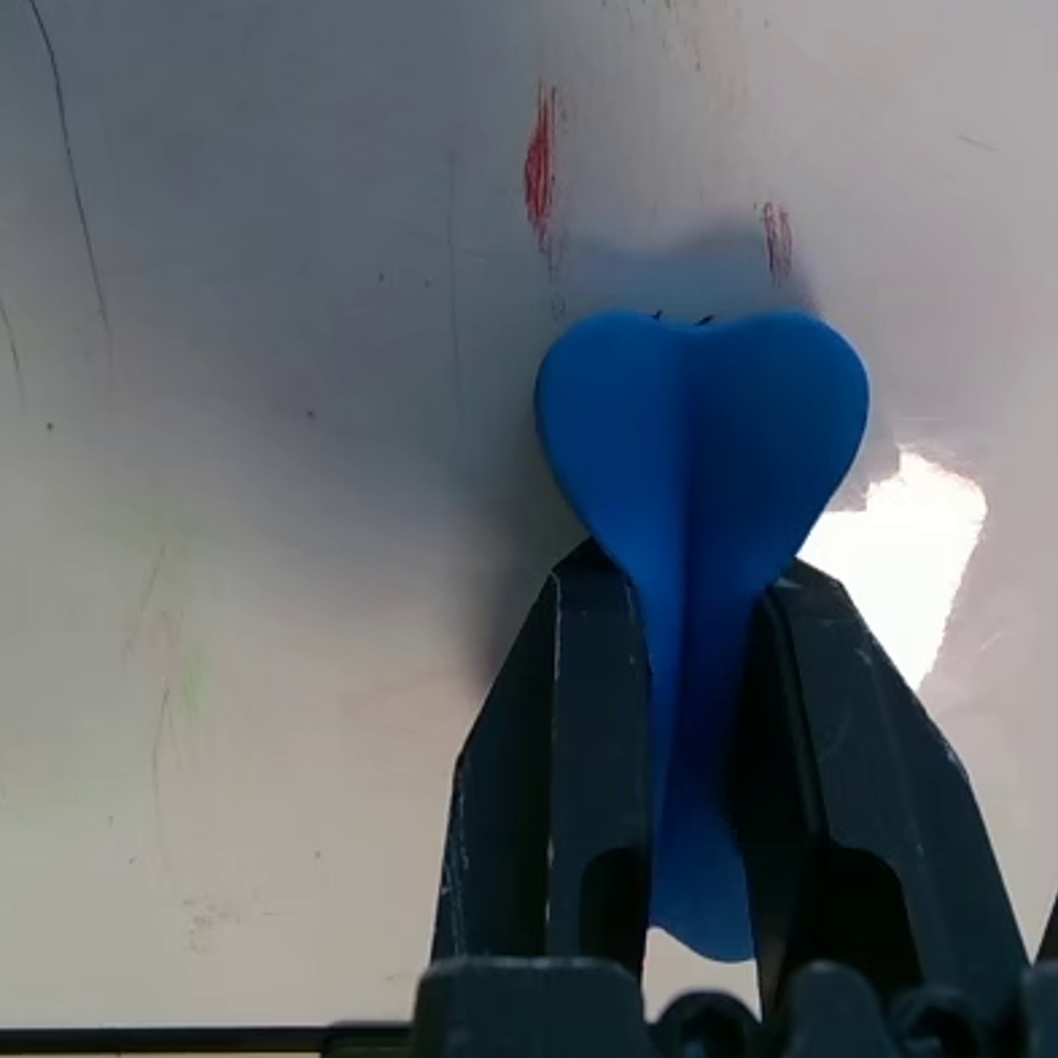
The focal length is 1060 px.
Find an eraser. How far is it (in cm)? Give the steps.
Pixel: (701, 437)
Endpoints: (702, 324), (702, 951)
Size in the image = 951 - 324 = 627 px
Real size ≈ 6.7 cm
Distance = focal length * real size / size in the image = 1060 * 6.7 / 627 = 11.3 cm
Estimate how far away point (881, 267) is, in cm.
13.1
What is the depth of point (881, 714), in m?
0.090
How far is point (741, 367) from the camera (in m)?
0.109
